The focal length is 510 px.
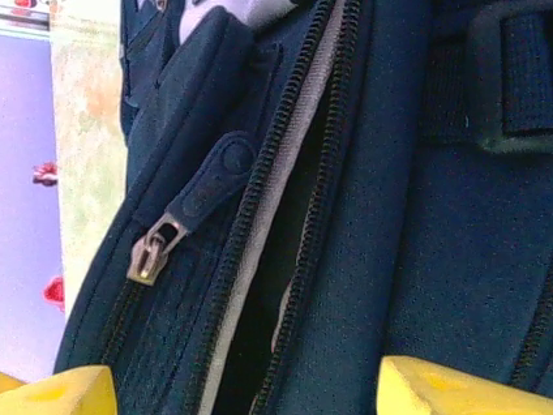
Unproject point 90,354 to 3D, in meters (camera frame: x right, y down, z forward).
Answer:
(-0.050, 0.040, 0.135)

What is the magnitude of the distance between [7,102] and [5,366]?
378 millimetres

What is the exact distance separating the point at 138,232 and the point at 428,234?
74mm

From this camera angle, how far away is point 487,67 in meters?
0.11

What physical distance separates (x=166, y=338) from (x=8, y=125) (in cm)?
70.1

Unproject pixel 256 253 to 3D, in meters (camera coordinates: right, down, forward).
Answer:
(-0.005, 0.011, 0.123)

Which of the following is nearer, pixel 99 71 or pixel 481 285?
pixel 481 285

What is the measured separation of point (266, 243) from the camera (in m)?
0.12

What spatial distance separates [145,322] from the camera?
135 mm

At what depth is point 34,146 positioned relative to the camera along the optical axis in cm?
73.3

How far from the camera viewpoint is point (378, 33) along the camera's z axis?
11.4 cm

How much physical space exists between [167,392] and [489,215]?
0.09 meters

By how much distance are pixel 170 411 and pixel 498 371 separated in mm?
83

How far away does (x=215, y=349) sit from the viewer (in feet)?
0.41

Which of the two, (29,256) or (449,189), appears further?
(29,256)

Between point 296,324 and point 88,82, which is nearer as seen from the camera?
point 296,324

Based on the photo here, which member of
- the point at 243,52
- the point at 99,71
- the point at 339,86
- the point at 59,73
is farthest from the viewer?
the point at 59,73

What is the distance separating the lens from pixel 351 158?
0.381 feet

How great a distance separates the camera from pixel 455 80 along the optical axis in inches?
4.81

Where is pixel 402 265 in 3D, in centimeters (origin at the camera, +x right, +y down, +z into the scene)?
(3.0, 1.4, 12.7)

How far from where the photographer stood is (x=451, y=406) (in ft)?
0.24

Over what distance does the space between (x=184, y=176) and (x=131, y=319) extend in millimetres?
41

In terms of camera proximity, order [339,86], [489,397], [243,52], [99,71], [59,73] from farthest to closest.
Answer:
[59,73] > [99,71] > [243,52] > [339,86] > [489,397]
